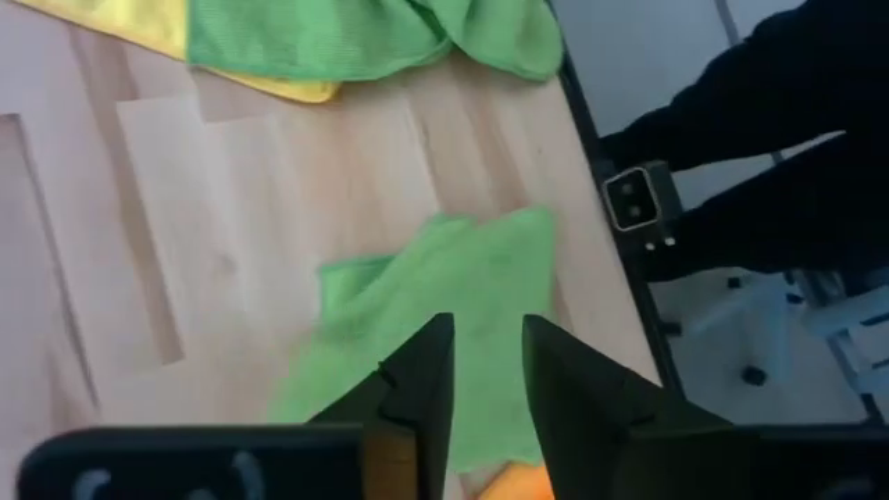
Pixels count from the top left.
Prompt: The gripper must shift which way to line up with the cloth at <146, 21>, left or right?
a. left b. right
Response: a

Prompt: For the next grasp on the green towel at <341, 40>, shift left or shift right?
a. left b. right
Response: a

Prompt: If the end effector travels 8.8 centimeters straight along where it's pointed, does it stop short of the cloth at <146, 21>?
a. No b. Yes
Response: b

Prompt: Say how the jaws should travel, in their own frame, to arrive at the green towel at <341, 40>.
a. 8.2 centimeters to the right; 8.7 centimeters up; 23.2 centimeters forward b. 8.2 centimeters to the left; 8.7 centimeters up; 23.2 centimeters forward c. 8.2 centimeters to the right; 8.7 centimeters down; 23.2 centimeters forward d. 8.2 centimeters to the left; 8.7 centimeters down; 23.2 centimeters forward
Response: b

